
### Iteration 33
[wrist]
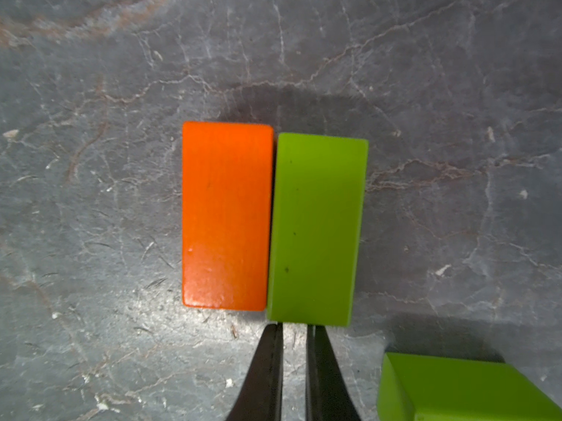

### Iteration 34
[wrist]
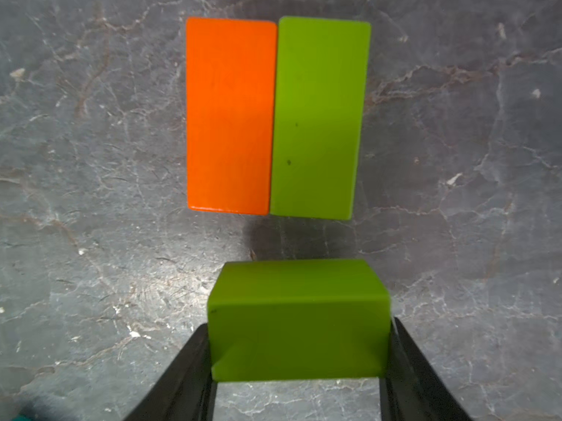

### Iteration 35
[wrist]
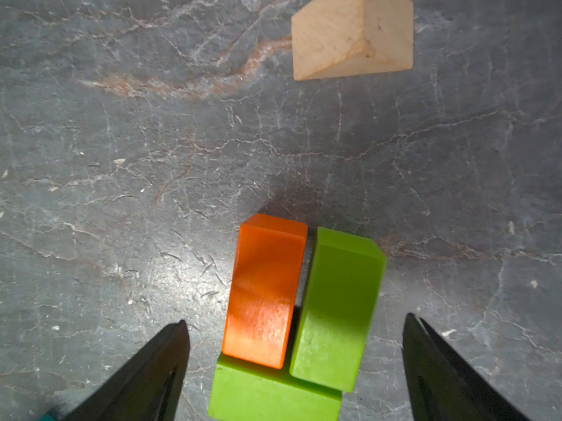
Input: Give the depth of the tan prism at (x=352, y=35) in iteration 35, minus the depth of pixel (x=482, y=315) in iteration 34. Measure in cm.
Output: -3 centimeters
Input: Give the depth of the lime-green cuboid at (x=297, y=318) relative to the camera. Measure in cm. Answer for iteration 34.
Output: approximately 8 centimeters
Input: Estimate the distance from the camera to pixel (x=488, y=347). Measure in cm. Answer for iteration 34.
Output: approximately 13 centimeters
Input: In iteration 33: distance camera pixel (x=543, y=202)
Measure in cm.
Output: approximately 11 centimeters
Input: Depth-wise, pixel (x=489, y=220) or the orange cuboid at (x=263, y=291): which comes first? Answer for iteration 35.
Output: the orange cuboid at (x=263, y=291)
